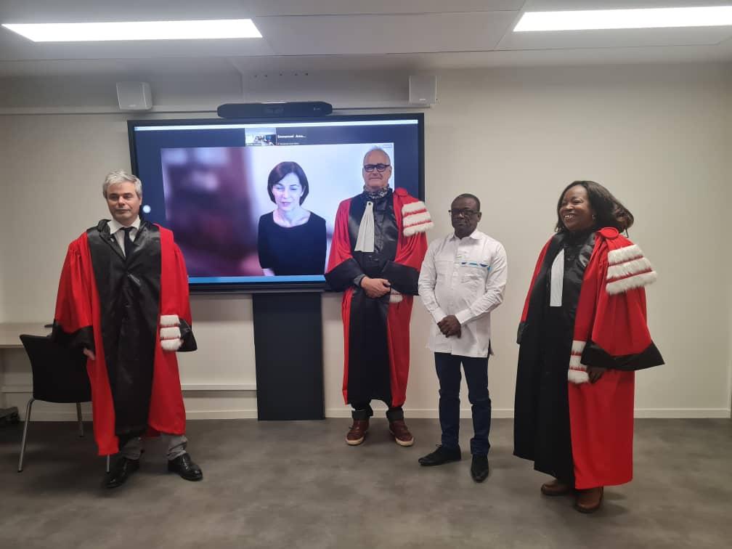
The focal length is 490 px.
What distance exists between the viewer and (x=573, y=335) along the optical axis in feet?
7.90

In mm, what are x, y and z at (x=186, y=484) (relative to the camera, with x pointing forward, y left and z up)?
(2840, 1030, -1209)

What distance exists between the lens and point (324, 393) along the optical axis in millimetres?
3787

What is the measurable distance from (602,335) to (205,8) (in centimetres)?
250

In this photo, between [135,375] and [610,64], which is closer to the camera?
[135,375]

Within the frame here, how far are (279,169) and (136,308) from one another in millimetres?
1417

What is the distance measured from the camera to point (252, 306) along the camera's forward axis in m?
3.76

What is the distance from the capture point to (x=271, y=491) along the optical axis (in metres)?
2.75

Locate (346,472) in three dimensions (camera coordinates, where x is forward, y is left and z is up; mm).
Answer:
(2949, 115, -1182)

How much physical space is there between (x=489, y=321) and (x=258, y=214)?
1.84 meters

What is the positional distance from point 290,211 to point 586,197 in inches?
79.5

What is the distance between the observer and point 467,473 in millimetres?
2869

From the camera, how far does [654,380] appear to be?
3.70m

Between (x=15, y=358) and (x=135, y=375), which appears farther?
(x=15, y=358)

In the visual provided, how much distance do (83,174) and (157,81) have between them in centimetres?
90

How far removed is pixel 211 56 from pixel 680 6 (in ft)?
8.91

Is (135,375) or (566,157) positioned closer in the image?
(135,375)

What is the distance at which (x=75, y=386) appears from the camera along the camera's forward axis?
2.87m

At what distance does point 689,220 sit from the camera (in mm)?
3588

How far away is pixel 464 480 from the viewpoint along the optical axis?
9.20 ft

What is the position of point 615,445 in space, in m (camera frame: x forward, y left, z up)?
(2.40, -1.21, -0.83)
